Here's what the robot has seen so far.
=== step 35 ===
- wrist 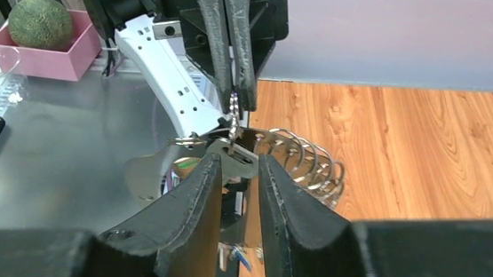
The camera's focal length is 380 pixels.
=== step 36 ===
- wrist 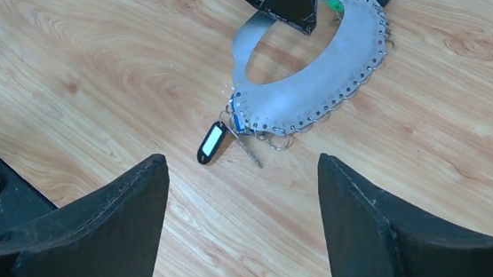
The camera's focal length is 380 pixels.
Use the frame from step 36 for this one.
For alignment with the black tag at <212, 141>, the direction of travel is left.
